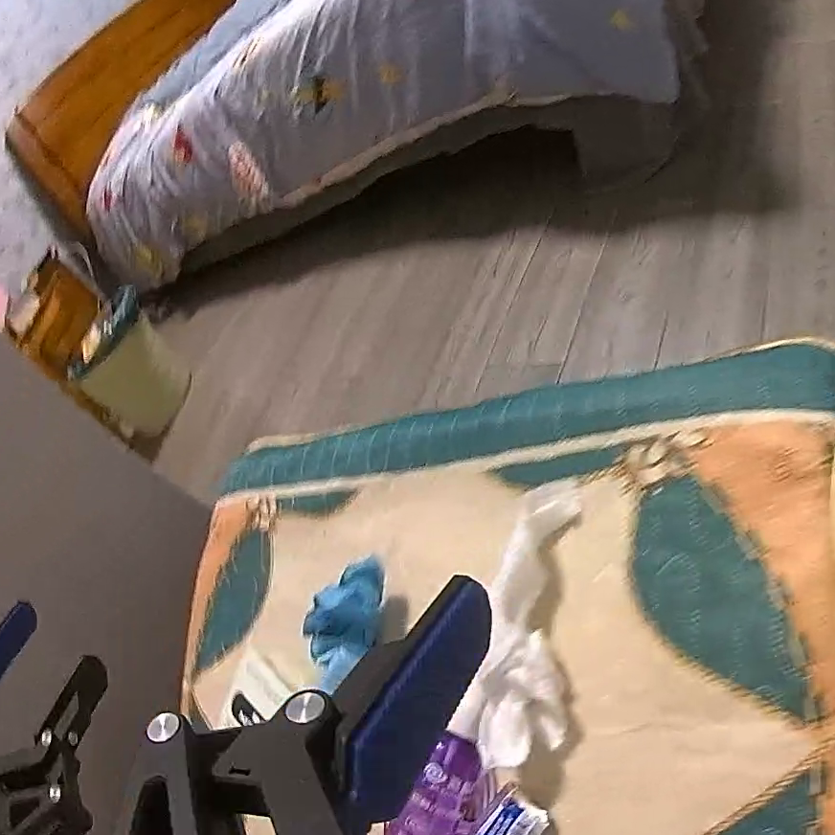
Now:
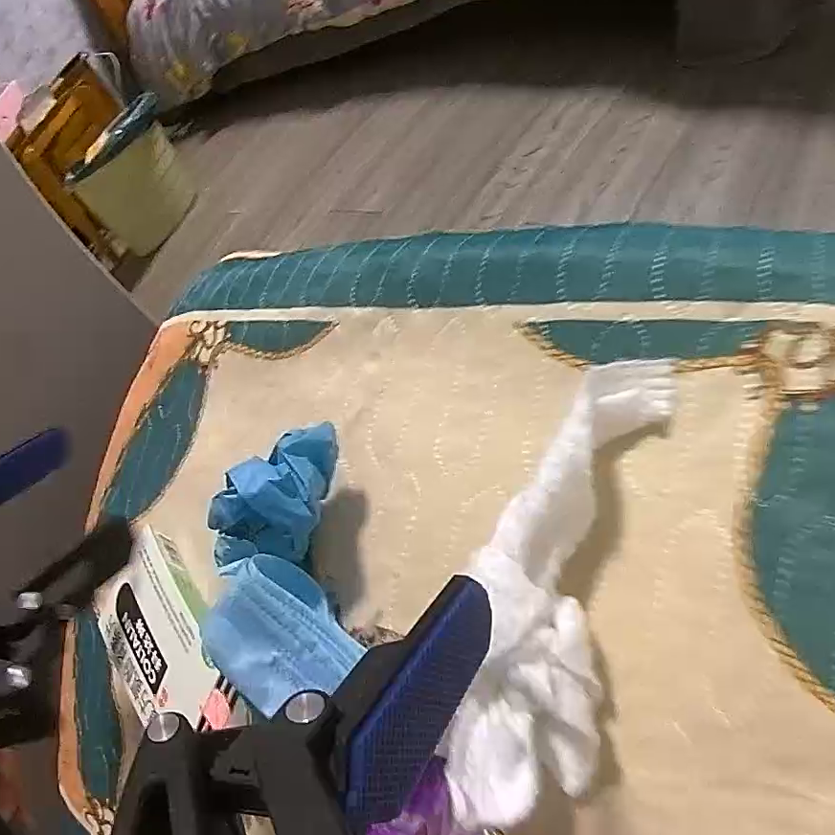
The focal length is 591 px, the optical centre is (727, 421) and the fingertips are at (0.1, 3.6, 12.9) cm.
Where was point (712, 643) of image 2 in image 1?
[621, 644]
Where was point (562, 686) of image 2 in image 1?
[537, 680]
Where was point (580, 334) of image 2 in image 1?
[519, 472]
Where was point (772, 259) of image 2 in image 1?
[624, 399]
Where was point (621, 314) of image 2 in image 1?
[541, 454]
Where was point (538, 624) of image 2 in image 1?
[517, 647]
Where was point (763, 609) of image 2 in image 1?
[648, 618]
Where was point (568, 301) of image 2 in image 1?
[508, 451]
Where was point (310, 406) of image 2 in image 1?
[355, 547]
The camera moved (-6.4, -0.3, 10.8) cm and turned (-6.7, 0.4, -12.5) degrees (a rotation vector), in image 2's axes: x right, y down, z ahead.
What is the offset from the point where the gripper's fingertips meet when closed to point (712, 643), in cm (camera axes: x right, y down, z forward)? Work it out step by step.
In image 1: (621, 644)
Lens distortion: too large to triangulate
Depth ≈ 15.9 cm
Right of the camera ≈ -0.4 cm
Down from the camera ≈ 6.3 cm
From the fingertips = (right, down, depth) - fingertips = (-0.4, 6.3, 15.9) - (0.1, 3.6, 12.9) = (-0.5, 2.7, 3.0) cm
Between the fingers? no
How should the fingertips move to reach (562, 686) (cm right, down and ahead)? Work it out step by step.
In image 1: (537, 680)
Lens distortion: too large to triangulate
Depth ≈ 14.0 cm
Right of the camera ≈ -4.3 cm
Down from the camera ≈ 7.0 cm
From the fingertips = (right, down, depth) - fingertips = (-4.3, 7.0, 14.0) - (0.1, 3.6, 12.9) = (-4.4, 3.4, 1.1) cm
Between the fingers? no
